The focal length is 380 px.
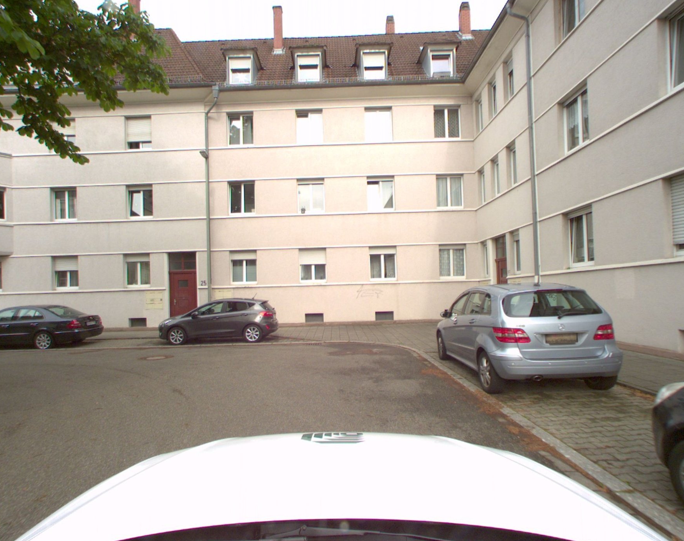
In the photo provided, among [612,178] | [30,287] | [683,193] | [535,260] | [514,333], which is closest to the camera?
[514,333]

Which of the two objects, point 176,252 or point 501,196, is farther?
point 176,252

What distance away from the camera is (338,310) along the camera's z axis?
16.3m

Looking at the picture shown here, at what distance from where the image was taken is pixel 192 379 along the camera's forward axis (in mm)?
6662

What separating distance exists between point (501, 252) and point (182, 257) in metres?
13.4

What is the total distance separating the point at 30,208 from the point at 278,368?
1585 cm

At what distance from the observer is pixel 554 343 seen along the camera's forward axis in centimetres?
519

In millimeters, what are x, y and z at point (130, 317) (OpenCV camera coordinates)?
(-9228, 2048, 15979)

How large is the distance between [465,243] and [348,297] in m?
5.58

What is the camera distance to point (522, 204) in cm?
1269

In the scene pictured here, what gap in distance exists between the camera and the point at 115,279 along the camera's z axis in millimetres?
16094

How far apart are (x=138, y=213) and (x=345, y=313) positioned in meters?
10.9

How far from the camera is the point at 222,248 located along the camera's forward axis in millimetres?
16322

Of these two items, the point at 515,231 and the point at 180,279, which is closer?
the point at 515,231

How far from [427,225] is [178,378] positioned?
12.6 meters

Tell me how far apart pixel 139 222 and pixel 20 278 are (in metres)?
5.82

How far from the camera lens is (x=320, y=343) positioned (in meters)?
11.4

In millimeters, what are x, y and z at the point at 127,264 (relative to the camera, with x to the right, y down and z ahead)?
(-9759, -261, 16788)

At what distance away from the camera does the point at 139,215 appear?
19.1m

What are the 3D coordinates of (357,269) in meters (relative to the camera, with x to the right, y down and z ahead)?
(0.65, -0.02, 16.44)

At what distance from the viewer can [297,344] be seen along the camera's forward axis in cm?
1134

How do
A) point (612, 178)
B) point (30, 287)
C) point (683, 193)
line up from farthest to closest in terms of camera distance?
point (30, 287), point (612, 178), point (683, 193)

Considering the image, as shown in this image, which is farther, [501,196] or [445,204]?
[445,204]
